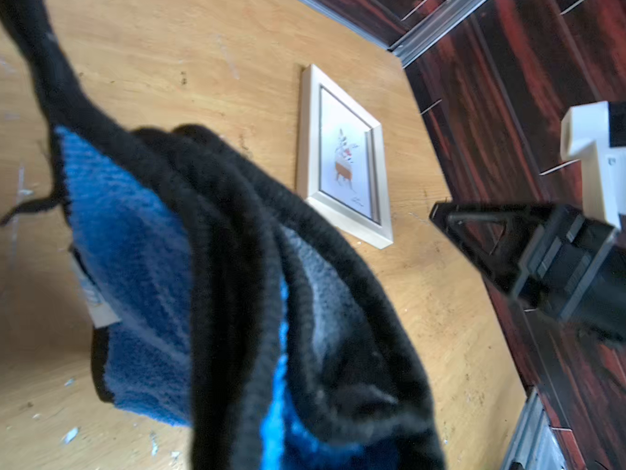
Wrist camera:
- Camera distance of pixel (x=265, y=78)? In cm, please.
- Seen from the camera, pixel (x=265, y=78) lies at a depth of 36.6 cm.
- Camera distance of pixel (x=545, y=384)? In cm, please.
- Seen from the camera, pixel (x=545, y=384) lies at a depth of 62.3 cm.
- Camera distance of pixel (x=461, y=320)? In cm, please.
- Seen from the camera, pixel (x=461, y=320) lies at a depth of 52.4 cm.
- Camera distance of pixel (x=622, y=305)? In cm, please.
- Seen from the camera, pixel (x=622, y=305) lies at a depth of 19.2 cm.
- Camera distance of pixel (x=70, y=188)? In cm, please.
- Seen from the camera, pixel (x=70, y=188) lies at a depth of 6.3 cm.
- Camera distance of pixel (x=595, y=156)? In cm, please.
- Seen from the camera, pixel (x=595, y=156) lies at a depth of 20.9 cm.
